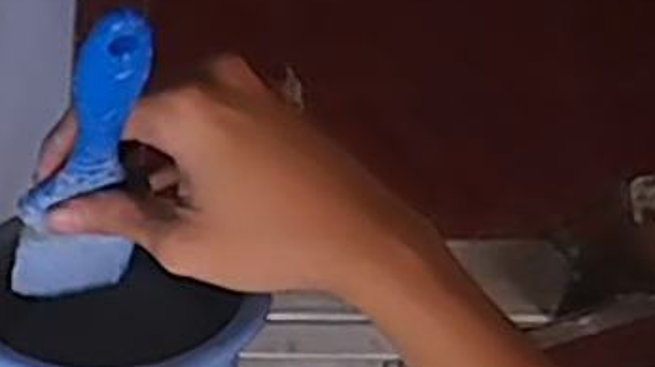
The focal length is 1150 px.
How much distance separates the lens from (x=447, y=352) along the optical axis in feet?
1.352

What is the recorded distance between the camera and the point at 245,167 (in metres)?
0.396

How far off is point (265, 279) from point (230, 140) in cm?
5.3

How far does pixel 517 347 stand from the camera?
422 millimetres

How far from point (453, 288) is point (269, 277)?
6.6 cm

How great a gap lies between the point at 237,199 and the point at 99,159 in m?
0.053

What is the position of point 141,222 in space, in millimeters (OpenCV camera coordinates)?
(-68, 14, 413)

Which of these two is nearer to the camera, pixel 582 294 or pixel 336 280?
pixel 336 280

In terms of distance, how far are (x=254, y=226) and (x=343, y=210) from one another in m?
0.032

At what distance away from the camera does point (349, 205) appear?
40.4cm

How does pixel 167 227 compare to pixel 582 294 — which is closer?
pixel 167 227

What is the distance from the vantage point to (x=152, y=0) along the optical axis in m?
2.602

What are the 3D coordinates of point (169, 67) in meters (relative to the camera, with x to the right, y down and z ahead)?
(-0.369, -0.272, 2.675)

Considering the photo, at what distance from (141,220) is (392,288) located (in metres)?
0.094

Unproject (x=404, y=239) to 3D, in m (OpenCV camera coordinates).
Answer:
(0.027, 0.020, 0.408)

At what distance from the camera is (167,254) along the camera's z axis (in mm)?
410

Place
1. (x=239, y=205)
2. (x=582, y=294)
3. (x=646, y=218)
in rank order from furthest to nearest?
(x=582, y=294) → (x=646, y=218) → (x=239, y=205)

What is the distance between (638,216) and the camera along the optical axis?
19.45 inches

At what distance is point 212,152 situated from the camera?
395 mm

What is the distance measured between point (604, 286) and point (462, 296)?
0.230 metres

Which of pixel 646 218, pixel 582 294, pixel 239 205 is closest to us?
pixel 239 205

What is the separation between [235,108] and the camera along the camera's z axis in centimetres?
40.1

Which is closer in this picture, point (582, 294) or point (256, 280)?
point (256, 280)
